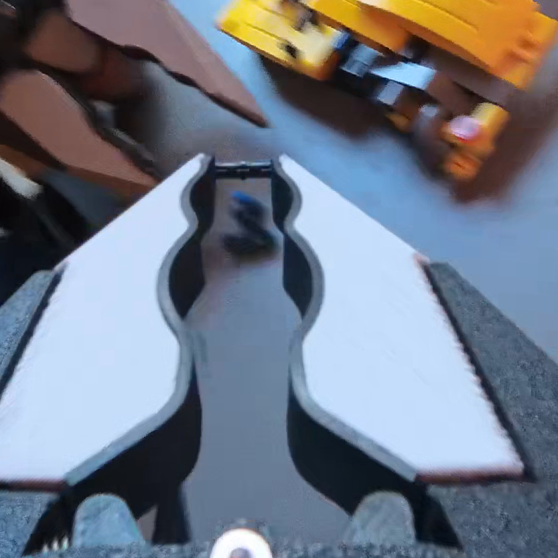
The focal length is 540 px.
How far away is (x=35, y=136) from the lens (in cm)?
21.5

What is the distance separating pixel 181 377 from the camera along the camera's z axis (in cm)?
7.7

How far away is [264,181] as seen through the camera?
23.5 centimetres

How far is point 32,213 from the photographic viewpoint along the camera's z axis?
469 mm

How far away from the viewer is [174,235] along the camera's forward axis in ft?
0.336

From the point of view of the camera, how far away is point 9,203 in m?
0.567

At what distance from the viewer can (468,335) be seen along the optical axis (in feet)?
0.282
